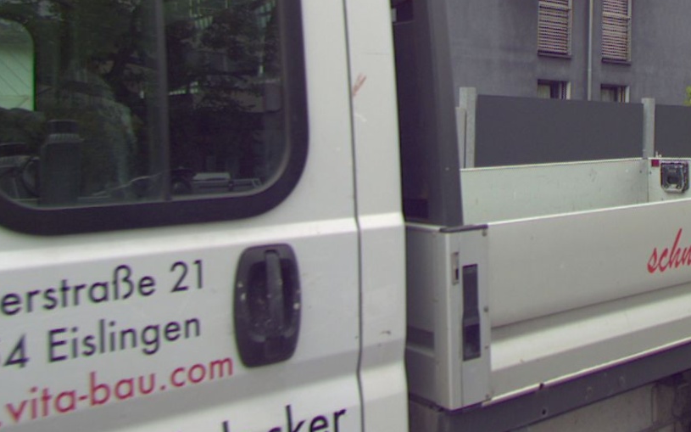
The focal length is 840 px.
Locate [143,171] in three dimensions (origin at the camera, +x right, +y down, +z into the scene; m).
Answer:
(-0.34, -0.08, 1.51)

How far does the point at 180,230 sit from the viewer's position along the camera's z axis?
322 centimetres

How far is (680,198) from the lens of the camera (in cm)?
522

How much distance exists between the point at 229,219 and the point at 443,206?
1258 mm

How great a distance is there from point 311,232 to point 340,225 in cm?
17

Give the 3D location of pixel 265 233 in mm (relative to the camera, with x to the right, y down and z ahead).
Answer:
(-344, 70, 3938)

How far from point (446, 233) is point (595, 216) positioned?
2.96ft

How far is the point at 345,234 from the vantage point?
415 cm

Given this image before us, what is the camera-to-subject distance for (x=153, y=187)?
3576 millimetres

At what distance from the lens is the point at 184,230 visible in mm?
3233

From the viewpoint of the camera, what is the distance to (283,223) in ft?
13.1

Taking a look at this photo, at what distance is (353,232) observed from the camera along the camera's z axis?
4.17 meters

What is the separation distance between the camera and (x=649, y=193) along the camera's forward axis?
211 inches

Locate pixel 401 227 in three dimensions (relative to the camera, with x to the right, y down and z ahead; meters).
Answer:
(0.30, 0.05, 4.33)

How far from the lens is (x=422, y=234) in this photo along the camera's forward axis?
440 centimetres
